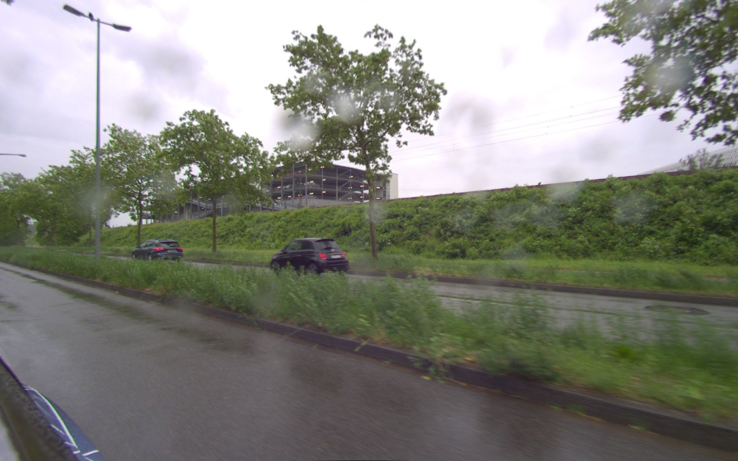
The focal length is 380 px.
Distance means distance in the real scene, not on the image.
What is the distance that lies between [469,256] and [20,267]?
26.8 meters

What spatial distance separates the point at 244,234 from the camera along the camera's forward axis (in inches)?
2077

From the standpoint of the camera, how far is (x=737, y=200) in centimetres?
2001

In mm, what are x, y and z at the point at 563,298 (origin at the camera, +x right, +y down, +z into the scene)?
(5601, 1879, 10731)

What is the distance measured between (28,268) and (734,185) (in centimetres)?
3777

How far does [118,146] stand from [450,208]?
1188 inches

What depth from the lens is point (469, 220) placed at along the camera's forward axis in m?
31.7

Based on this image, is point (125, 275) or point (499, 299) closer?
point (125, 275)

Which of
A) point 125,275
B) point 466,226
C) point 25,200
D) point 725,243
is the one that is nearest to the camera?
point 125,275

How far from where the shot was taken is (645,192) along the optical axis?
25052 mm

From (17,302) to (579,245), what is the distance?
24.4 m

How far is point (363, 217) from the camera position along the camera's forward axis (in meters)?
41.1

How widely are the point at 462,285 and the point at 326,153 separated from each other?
9081 mm

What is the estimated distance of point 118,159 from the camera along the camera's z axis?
34.4m

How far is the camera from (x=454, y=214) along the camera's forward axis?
3341cm

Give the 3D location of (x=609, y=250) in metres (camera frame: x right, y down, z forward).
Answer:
(13.95, 1.17, 21.73)

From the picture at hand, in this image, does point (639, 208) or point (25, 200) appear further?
point (25, 200)

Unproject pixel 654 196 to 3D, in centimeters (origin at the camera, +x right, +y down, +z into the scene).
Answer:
(1766, -195, 2322)

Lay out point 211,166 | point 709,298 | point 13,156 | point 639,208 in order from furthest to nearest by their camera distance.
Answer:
point 13,156, point 211,166, point 639,208, point 709,298

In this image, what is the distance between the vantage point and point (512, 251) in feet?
81.5

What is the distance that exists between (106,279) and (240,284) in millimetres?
7013

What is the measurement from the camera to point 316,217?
1836 inches
